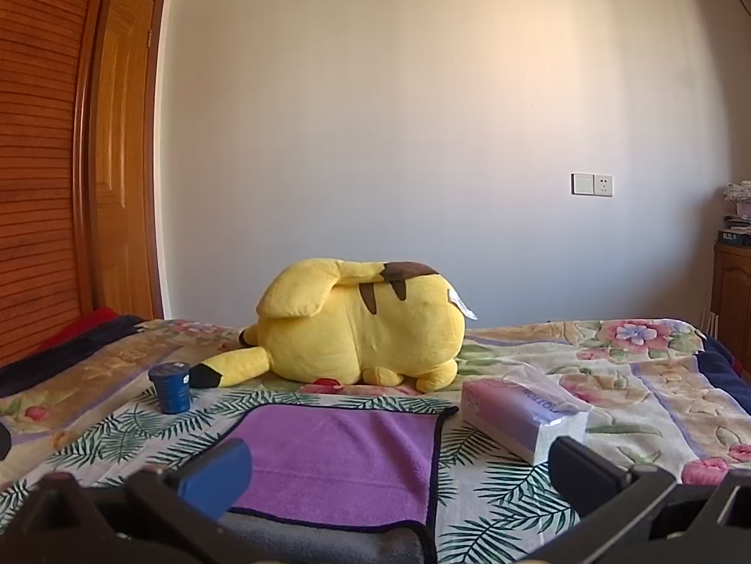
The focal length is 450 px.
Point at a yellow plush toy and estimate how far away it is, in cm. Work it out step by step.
Location: (347, 322)
Opposite edges: (331, 378), (333, 259)
Apparent size = sqrt((333 - 331)**2 + (378 - 259)**2) = 119 px
Actual size ~ 21.3 cm
Depth = focal length * actual size / apparent size = 450 * 21.3 / 119 = 80.5 cm
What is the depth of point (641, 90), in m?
1.435
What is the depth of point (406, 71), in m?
1.566
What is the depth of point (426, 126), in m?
1.618
